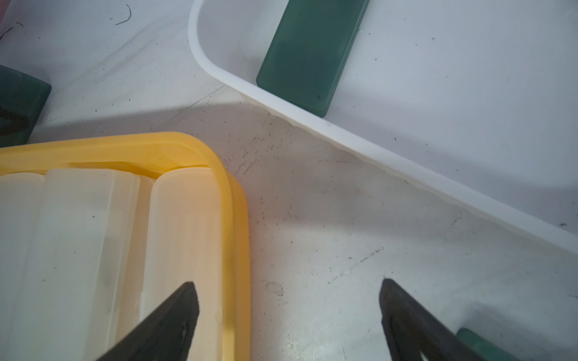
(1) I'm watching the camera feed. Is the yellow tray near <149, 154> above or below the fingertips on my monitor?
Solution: above
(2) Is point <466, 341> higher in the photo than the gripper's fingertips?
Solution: no
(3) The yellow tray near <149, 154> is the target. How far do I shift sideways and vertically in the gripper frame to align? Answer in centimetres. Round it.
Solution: 11 cm left, 3 cm up
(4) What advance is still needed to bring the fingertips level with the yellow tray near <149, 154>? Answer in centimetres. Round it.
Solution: 9 cm
